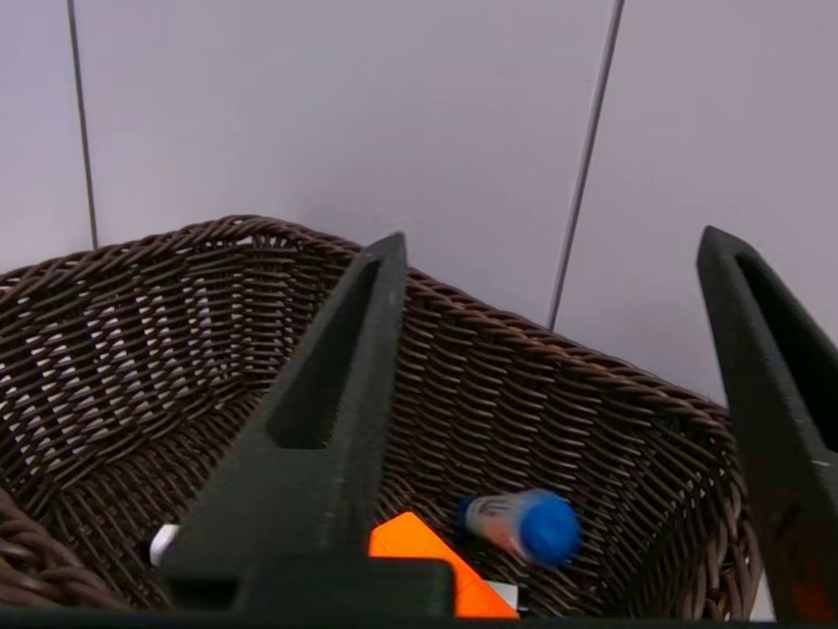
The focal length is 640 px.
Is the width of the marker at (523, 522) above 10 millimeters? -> yes
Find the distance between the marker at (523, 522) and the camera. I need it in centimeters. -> approximately 25.8 centimeters
